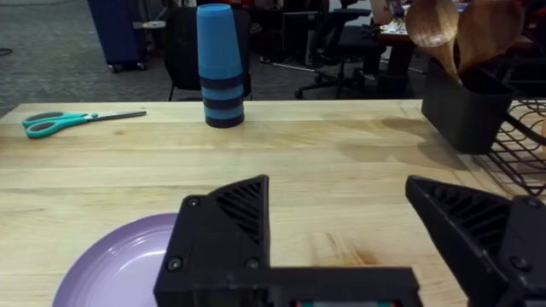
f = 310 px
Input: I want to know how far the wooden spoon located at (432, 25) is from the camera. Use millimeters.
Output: 450
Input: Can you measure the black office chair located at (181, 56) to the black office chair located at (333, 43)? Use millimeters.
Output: 1127
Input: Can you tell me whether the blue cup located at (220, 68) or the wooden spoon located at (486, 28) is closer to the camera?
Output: wooden spoon
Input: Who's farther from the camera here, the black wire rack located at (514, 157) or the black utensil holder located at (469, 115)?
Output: black wire rack
